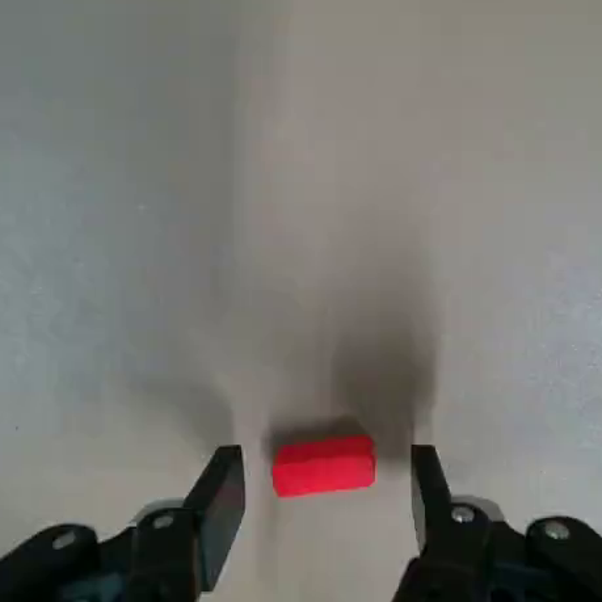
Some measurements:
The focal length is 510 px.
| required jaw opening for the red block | 15 mm |
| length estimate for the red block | 32 mm |
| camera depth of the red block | 158 mm |
